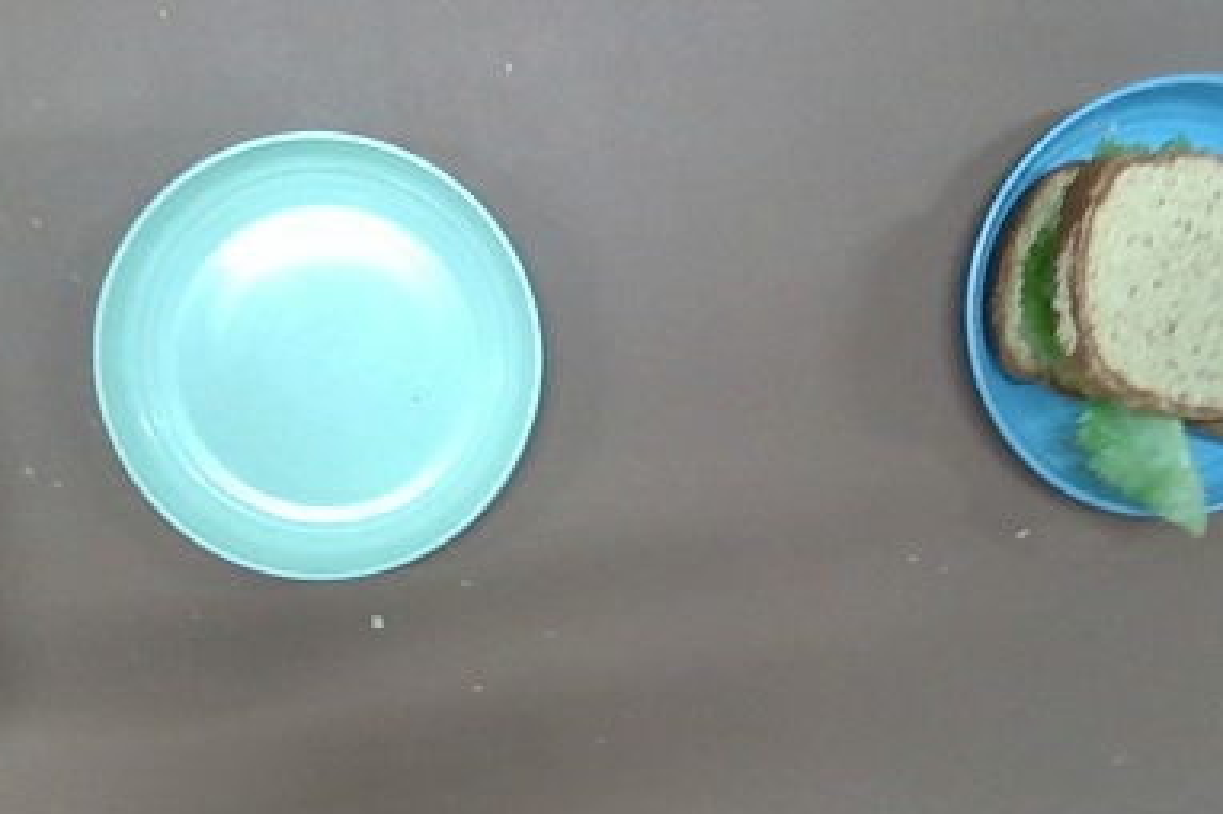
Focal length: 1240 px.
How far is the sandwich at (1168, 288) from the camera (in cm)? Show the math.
Physical size ≈ 15.4 cm
Edge pixels: (1154, 511), (1178, 147)
Size in pixels = √((1178 - 1154)² + (511 - 147)²) = 365 px
Depth = focal length · physical size / size in pixels = 1240 · 15.4 / 365 = 52.3 cm
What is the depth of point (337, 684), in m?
0.595
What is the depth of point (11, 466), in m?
0.575
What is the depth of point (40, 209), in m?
0.558
